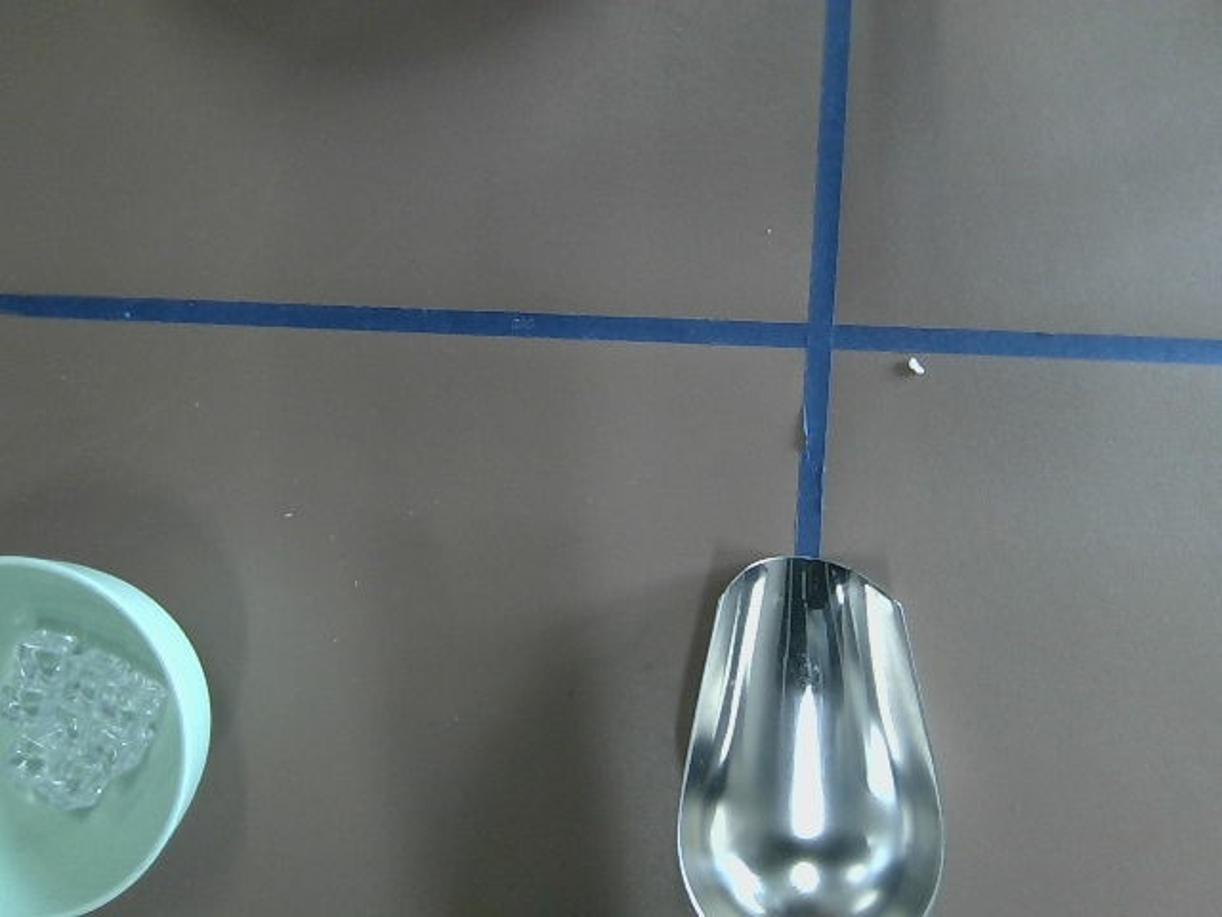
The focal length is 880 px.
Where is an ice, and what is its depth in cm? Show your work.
Pixel: (83, 707)
Edge pixels: (38, 795), (104, 651)
Span in the image = √((104 − 38)² + (795 − 651)²) = 158 px
Real span ≈ 6.4 cm
Distance = focal length × real span ÷ span in the image = 880 × 6.4 ÷ 158 = 35.6 cm
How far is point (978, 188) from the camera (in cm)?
35.1
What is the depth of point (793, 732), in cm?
33.7
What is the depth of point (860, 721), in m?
0.336
